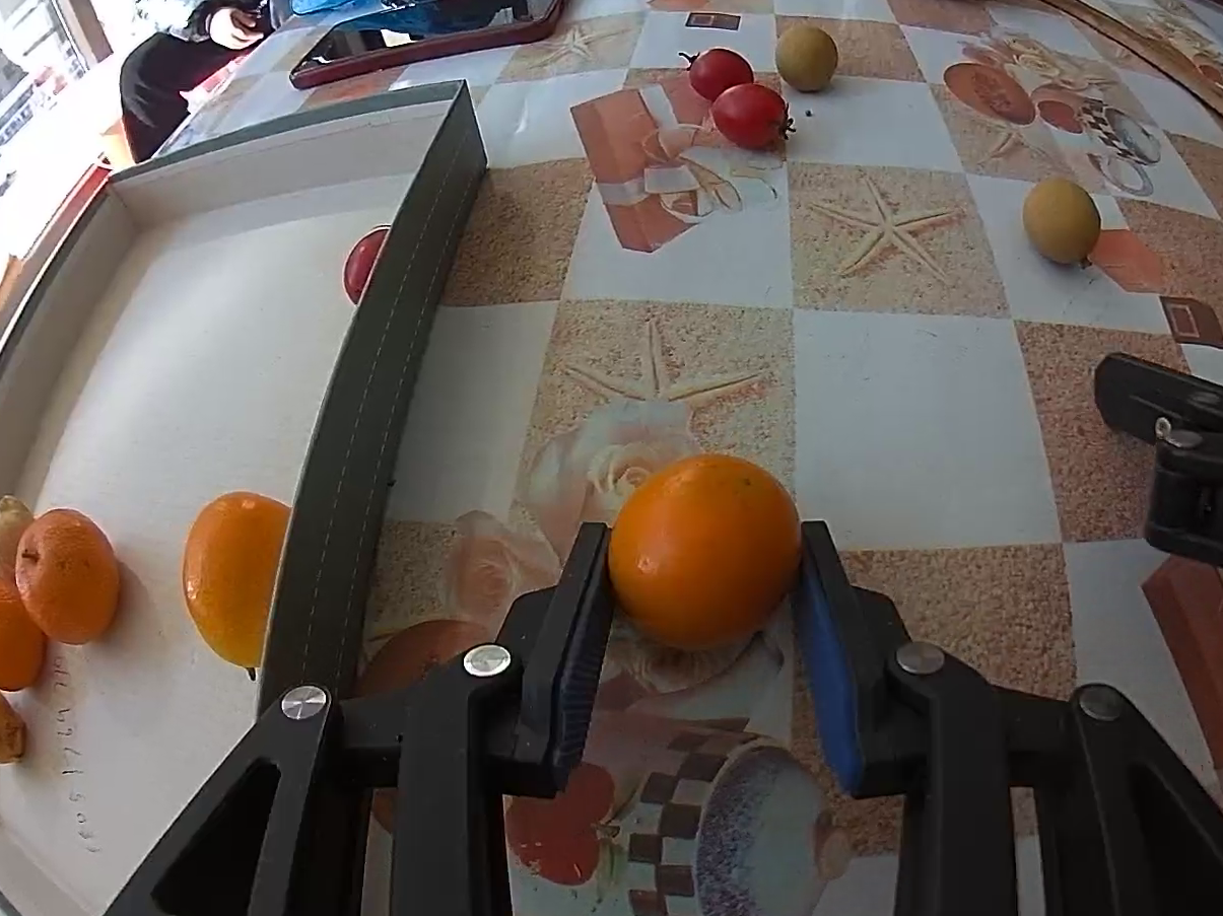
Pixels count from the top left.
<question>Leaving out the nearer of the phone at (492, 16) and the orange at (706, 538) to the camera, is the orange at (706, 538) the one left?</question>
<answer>no</answer>
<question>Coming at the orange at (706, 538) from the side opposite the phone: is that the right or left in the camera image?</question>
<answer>right</answer>
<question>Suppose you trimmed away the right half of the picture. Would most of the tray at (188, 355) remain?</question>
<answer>yes</answer>
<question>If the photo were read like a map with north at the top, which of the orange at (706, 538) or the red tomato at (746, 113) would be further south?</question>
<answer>the orange</answer>
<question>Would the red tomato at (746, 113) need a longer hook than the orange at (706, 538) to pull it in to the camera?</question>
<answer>yes</answer>
